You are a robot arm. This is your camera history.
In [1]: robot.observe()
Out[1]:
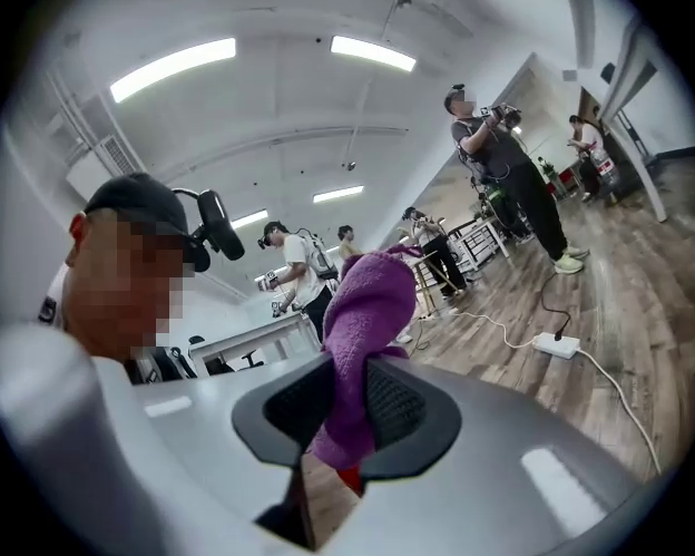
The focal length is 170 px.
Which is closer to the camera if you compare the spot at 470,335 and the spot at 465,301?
The spot at 470,335, by the look of it.

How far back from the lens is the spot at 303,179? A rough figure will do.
The spot at 303,179 sits about 3.5m away.

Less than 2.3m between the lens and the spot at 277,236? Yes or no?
Yes

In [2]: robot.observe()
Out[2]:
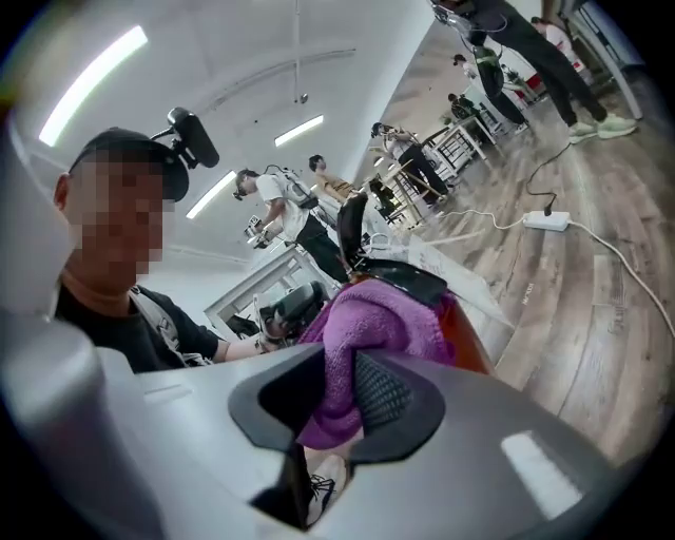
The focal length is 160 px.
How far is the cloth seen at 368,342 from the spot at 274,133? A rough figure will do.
Somewhere around 4.6m.

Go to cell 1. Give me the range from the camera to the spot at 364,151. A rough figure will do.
Roughly 3.2m.

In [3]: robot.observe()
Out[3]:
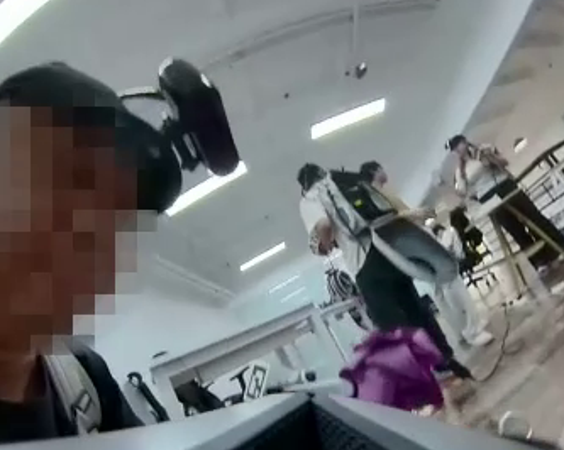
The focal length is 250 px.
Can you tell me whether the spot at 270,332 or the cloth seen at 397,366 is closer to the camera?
Looks like the cloth seen at 397,366.

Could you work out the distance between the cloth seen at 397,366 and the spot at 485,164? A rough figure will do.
Around 2.5m.

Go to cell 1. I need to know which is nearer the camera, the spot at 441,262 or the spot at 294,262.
the spot at 294,262

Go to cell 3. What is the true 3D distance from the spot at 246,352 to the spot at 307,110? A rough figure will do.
Just about 3.9m.

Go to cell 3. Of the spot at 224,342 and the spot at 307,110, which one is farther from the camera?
Probably the spot at 307,110.

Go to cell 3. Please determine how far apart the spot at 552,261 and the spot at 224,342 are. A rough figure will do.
~2.6m

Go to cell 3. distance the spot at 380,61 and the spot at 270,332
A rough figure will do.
I get 4.1m.

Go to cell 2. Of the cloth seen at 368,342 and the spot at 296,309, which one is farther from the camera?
My answer is the spot at 296,309.

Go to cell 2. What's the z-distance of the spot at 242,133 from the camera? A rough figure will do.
2.4m or so.

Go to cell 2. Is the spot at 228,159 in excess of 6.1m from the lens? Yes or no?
No

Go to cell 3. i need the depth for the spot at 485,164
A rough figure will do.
Somewhere near 1.9m.

